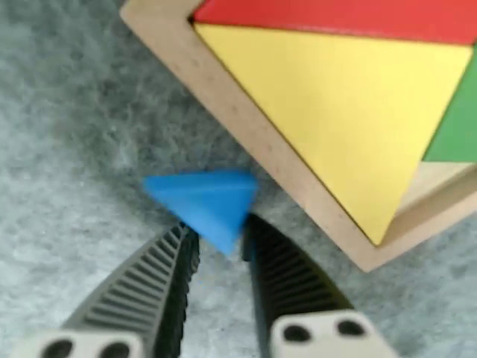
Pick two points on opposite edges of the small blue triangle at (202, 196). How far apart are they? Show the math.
Actual size ≈ 2.4 cm
Opposite edges: (183, 222), (224, 170)
Size in pixels = sqrt((224 - 183)^2 + (222 - 170)^2) = 66 px
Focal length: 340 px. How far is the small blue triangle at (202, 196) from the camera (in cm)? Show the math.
Distance from the camera = focal length * actual size / size in pixels = 340 * 2.4 / 66 = 12.4 cm
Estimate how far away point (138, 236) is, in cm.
13.7
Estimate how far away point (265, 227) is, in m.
0.12
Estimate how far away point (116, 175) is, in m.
0.12
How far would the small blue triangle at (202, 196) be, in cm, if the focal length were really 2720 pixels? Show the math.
Distance from the camera = focal length * actual size / size in pixels = 2720 * 2.4 / 66 = 98.9 cm
